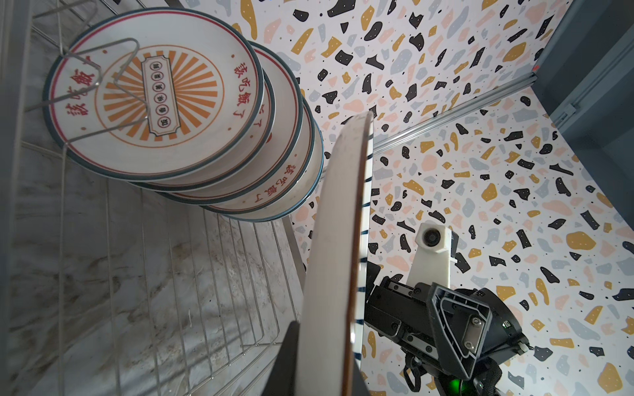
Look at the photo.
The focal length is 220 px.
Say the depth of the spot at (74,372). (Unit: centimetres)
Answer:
15.5
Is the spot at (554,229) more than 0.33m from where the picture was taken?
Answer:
Yes
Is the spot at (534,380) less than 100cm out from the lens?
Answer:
Yes
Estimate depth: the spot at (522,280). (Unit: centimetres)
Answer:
66.1
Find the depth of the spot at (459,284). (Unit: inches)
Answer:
27.3
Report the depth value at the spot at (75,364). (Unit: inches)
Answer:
6.2
